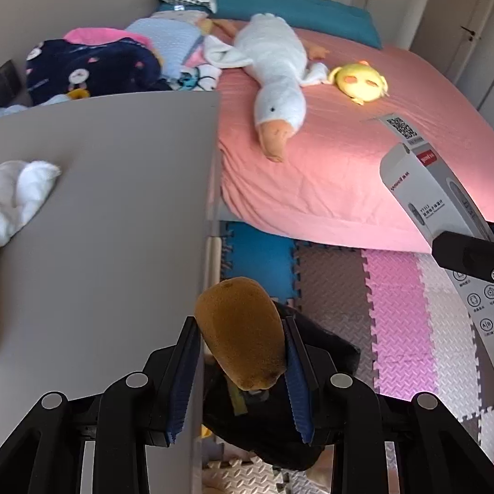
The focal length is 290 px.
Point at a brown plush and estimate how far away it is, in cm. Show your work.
Position in the image: (238, 320)
Edges: (219, 283), (271, 386)
Span in the image = √((271 - 219)² + (386 - 283)²) = 115 px
Actual span ≈ 4.3 cm
Distance = focal length × actual span / span in the image = 290 × 4.3 / 115 = 10.8 cm
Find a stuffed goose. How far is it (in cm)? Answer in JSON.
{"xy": [277, 55], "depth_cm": 74.7}
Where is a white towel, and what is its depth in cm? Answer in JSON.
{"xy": [16, 188], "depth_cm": 19.5}
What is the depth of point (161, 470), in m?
0.133
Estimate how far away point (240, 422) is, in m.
0.754
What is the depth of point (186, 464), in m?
0.136
